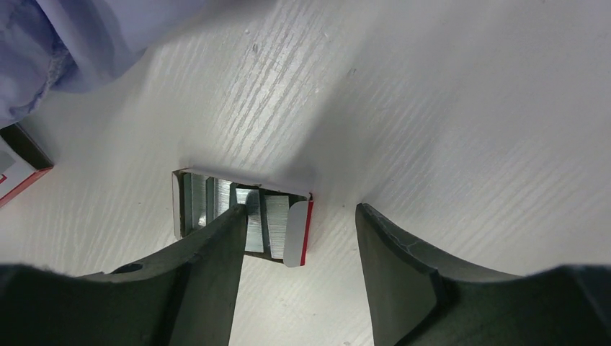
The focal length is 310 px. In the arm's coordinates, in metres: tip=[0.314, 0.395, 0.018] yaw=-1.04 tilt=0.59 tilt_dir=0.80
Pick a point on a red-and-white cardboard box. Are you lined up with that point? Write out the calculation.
Red-and-white cardboard box: at (26, 163)
Going straight down, the gripper lands at: (301, 207)
Error right in the image ≈ -0.153 m
Error up in the image ≈ 0.016 m
Image right, in the arm's axes = (cos(yaw), sin(yaw)) = (cos(-1.04), sin(-1.04)) = (0.506, -0.862)
Image up, in the arm's axes = (-sin(yaw), cos(yaw)) = (0.862, 0.506)
Move = error right × image right + error up × image up = -0.153 × (0.506, -0.862) + 0.016 × (0.862, 0.506) = (-0.064, 0.140) m
Target = tip + move = (0.314, 0.395) + (-0.064, 0.140) = (0.250, 0.535) m
Length of the move = √((-0.064)² + 0.140²) = 0.154 m
Lined up (within 0.02 m)? 0.154 ≥ 0.02, so no
